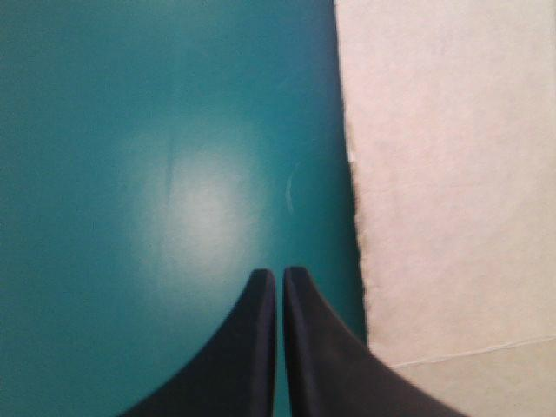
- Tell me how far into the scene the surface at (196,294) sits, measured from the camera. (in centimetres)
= 24.9
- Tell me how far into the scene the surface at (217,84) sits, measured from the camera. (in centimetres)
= 23.5
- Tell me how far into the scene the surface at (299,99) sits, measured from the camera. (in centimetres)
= 22.6
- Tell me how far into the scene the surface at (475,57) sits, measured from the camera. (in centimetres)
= 20.4
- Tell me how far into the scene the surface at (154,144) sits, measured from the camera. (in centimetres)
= 24.7
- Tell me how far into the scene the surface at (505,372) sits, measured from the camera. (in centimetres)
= 20.9
